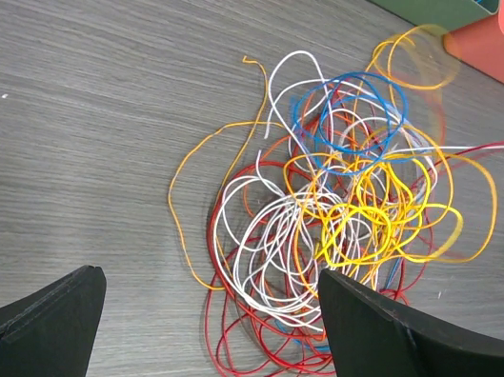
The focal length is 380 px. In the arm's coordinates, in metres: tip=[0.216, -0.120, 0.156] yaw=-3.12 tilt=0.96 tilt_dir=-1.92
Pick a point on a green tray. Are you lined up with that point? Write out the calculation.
Green tray: at (452, 14)
Going straight down, the gripper lands at: (123, 254)
Gap right in the picture ≈ 0.325 m
Gap up in the picture ≈ 0.239 m
Picture right, in the arm's axes = (cos(yaw), sin(yaw)) = (cos(-3.12), sin(-3.12)) = (-1.000, -0.022)
Picture up, in the arm's axes = (-sin(yaw), cos(yaw)) = (0.022, -1.000)
Move = gap right · picture right + gap up · picture up = 0.325 · (-1.000, -0.022) + 0.239 · (0.022, -1.000) = (-0.320, -0.246) m
Target = tip + move = (0.216, -0.120) + (-0.320, -0.246) = (-0.104, -0.366) m
Length of the move = √((-0.320)² + (-0.246)²) = 0.404 m
Lined up (within 0.02 m)? 0.404 ≥ 0.02, so no
